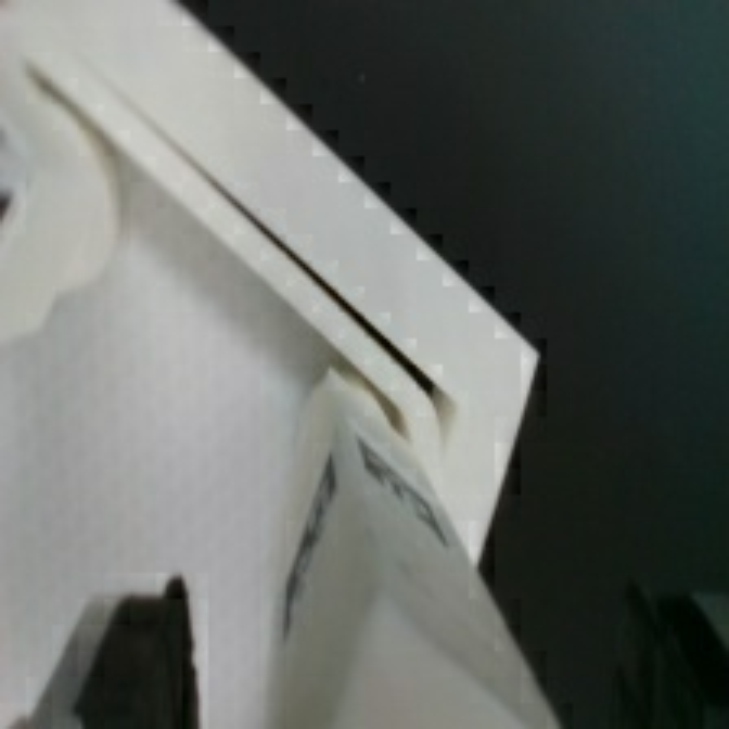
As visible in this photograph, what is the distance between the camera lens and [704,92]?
0.660 feet

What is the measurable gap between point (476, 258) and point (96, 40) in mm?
131

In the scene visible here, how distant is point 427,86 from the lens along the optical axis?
18.8 centimetres

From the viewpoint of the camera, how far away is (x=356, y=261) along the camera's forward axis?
0.524 feet

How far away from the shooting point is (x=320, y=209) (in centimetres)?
15.7

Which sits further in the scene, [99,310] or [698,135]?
[698,135]

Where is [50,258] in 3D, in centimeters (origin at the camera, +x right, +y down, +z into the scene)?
(-8.5, -1.5, 13.7)

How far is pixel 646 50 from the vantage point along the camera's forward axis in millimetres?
197

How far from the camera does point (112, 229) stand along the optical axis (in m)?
0.17

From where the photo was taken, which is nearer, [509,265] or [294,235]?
[294,235]

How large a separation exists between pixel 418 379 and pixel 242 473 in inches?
2.63

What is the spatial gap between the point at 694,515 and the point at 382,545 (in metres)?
0.20

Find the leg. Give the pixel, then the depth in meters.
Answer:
[424, 571], 0.076 meters

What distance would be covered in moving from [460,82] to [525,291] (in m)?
0.05

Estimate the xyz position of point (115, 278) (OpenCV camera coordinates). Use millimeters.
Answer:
(-87, -16, 177)

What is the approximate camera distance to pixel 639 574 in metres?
0.21

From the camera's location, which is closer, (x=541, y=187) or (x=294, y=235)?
(x=294, y=235)

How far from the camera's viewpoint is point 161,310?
0.18 m
